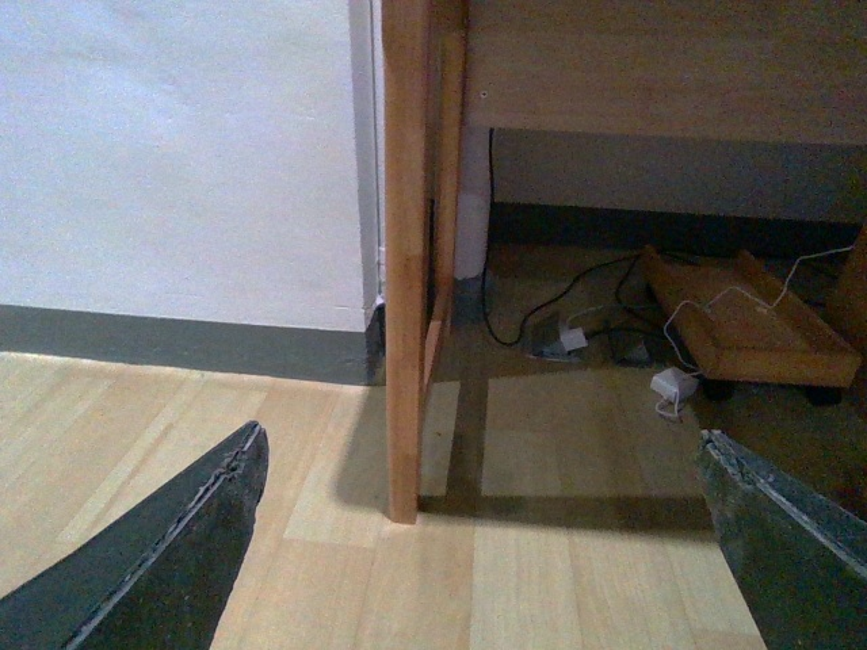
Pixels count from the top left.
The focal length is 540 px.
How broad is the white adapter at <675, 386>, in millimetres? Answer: around 65 millimetres
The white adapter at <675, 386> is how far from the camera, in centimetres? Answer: around 91.8 centimetres
